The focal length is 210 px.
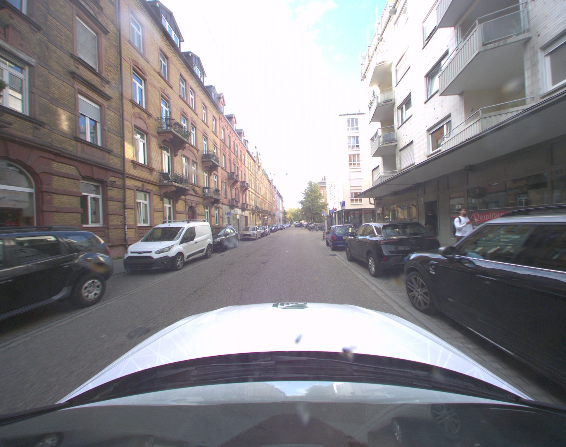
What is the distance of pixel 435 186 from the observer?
36.1ft

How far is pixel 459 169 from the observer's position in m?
9.25

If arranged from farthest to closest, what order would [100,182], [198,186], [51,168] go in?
[198,186] > [100,182] > [51,168]

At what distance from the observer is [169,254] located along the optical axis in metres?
7.40

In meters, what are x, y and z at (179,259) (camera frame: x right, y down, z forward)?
(-3.95, 1.35, 7.78)

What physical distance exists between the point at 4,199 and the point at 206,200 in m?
13.7

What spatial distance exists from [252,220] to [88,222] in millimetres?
32517

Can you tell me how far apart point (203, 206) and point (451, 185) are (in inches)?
757

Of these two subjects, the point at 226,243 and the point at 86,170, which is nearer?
the point at 86,170

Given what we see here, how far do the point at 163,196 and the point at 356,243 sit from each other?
13330 millimetres

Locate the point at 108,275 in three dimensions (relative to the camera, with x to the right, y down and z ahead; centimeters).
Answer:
(-417, 124, 496)

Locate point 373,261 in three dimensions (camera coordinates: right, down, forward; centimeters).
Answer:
(235, 105, 572)

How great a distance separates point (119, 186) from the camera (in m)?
11.0

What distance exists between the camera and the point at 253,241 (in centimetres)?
2047

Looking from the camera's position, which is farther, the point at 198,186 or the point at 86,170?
the point at 198,186

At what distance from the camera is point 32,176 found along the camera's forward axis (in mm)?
7470

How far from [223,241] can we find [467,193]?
1221 cm

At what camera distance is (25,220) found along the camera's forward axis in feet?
25.7

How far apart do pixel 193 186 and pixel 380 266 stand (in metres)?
17.7

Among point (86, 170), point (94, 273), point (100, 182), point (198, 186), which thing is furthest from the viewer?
point (198, 186)

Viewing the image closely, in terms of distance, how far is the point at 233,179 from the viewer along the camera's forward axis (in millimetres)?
28479

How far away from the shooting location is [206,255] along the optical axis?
10213 millimetres

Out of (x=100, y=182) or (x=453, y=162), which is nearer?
(x=453, y=162)
